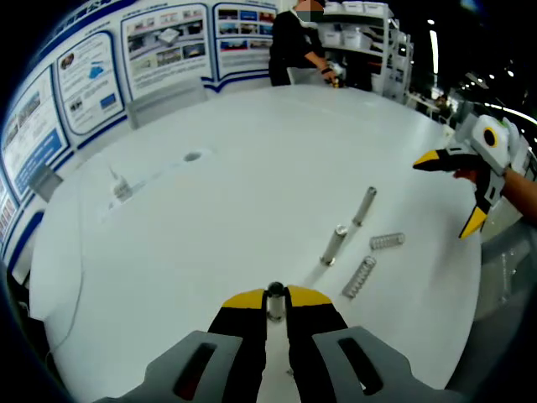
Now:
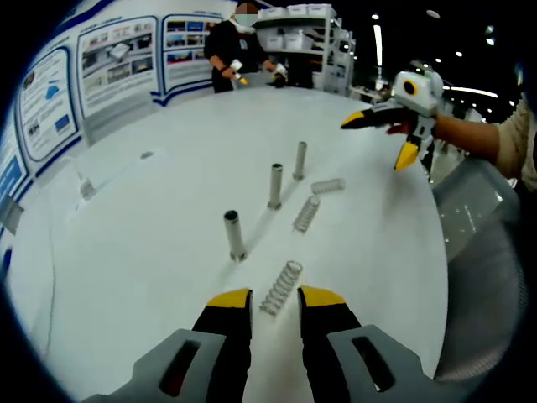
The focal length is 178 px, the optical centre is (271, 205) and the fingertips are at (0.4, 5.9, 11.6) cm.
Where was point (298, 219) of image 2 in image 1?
[349, 284]
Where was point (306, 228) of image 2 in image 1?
[356, 294]
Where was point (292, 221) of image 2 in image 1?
[343, 286]
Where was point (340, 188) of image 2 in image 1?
[398, 243]
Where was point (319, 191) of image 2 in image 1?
[377, 246]
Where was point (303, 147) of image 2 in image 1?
[371, 194]
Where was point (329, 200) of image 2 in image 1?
[385, 256]
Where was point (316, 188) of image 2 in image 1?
[375, 242]
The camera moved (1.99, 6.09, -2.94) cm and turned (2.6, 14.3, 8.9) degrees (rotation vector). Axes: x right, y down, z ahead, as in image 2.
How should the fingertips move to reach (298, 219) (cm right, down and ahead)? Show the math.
In image 1: (349, 284)
Lens distortion: too large to triangulate
Depth by eye: about 19.7 cm
Right of the camera = (x - centre x) * depth / focal length = (298 - 271) * 19.7 / 178 = 3.0 cm
Down from the camera = (y - centre y) * depth / focal length = (219 - 205) * 19.7 / 178 = 1.5 cm
Offset = (right, down, depth) - fingertips = (3.0, 1.5, 19.7) - (0.4, 5.9, 11.6) = (2.6, -4.4, 8.1) cm
Is that point where the fingertips would close? no
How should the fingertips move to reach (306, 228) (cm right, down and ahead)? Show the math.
In image 1: (356, 294)
Lens distortion: too large to triangulate
Depth by eye: about 19.3 cm
Right of the camera = (x - centre x) * depth / focal length = (306 - 271) * 19.3 / 178 = 3.8 cm
Down from the camera = (y - centre y) * depth / focal length = (228 - 205) * 19.3 / 178 = 2.5 cm
Offset = (right, down, depth) - fingertips = (3.8, 2.5, 19.3) - (0.4, 5.9, 11.6) = (3.4, -3.4, 7.7) cm
Is that point where the fingertips would close? no
